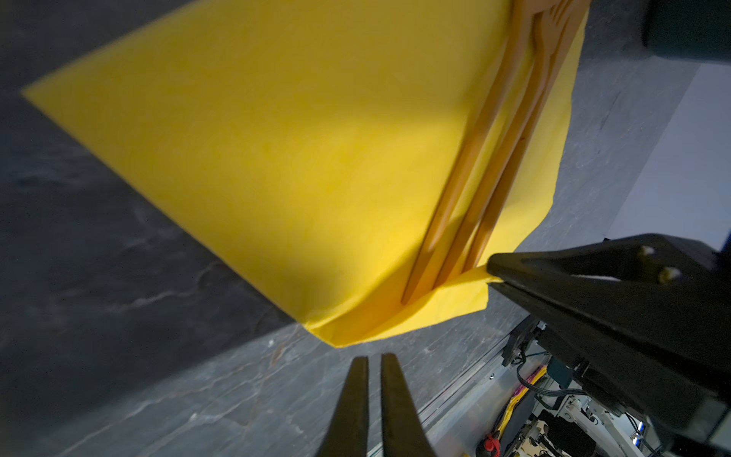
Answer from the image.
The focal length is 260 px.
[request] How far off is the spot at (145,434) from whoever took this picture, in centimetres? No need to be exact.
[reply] 8 centimetres
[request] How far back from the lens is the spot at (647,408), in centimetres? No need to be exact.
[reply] 9 centimetres
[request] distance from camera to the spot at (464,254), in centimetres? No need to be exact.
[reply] 15 centimetres
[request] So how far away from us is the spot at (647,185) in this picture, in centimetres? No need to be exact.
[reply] 49 centimetres
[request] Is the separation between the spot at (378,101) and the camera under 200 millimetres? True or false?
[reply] true
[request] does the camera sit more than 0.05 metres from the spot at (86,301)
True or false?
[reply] true
